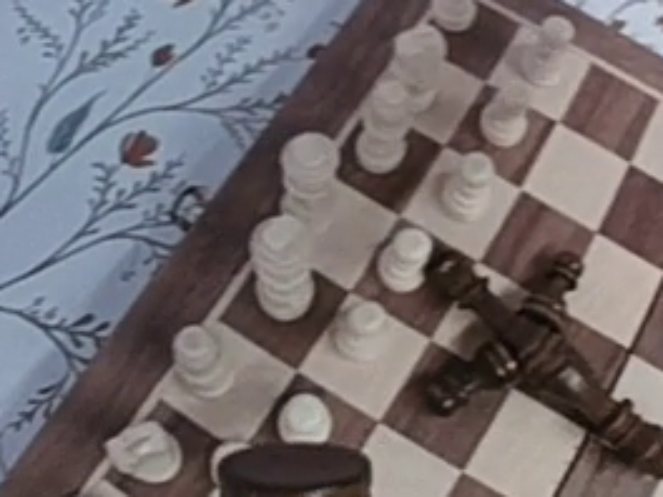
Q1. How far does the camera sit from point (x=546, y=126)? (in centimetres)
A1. The depth is 29.4 cm.

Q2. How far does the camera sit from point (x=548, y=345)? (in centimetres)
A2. The depth is 25.0 cm.

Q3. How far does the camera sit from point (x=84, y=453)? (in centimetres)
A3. The depth is 25.1 cm.

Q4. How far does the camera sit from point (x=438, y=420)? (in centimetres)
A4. The depth is 25.9 cm.

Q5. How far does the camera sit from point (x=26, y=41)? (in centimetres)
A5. The depth is 32.7 cm.

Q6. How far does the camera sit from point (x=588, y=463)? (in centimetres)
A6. The depth is 25.4 cm.

